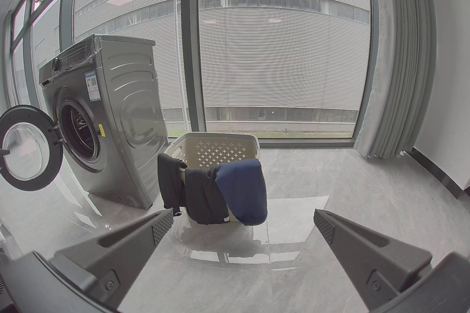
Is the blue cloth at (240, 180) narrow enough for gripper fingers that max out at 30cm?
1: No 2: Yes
2

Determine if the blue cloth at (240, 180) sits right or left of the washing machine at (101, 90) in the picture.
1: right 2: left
1

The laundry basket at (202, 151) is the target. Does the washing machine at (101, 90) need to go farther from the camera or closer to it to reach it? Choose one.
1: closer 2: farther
2

